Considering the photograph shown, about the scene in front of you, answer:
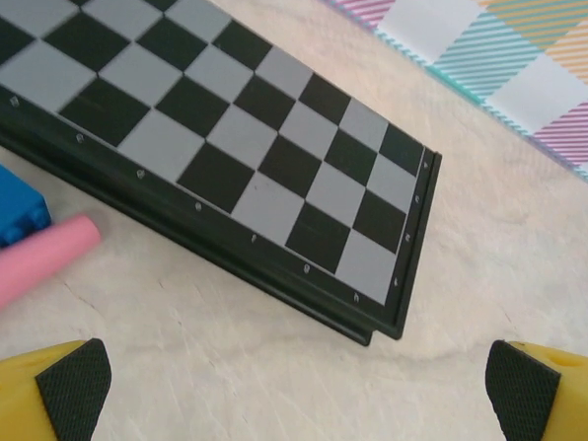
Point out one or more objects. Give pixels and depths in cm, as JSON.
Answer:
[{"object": "pink cylinder", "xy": [34, 263], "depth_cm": 20.6}, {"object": "blue block", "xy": [9, 209], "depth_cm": 20.6}]

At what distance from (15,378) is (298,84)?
0.287 meters

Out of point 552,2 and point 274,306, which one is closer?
point 274,306

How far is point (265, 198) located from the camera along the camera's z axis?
0.261m

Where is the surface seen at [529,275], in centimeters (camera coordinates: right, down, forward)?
(24.3, 5.7, 39.7)

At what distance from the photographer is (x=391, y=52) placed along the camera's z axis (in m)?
0.453

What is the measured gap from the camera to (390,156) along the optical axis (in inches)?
12.74

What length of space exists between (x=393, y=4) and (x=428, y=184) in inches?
9.91

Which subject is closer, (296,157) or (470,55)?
(296,157)

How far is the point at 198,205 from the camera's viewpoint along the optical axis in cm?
24.0

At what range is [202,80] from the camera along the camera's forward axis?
0.913 ft

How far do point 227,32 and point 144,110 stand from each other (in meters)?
0.107

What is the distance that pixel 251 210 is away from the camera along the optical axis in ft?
0.831

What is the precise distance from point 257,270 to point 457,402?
19.2cm

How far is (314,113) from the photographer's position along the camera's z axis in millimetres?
309

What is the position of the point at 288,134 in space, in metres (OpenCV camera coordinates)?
(-0.004, -0.064, 0.290)

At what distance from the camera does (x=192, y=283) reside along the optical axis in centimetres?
26.1

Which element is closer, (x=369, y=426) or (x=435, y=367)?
(x=369, y=426)
